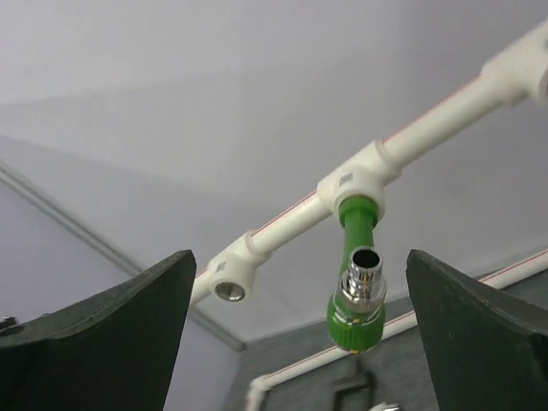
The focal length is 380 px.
How far apart are the fingertips and the green faucet at <355, 307>?
a) 4 inches
b) 2 inches
b

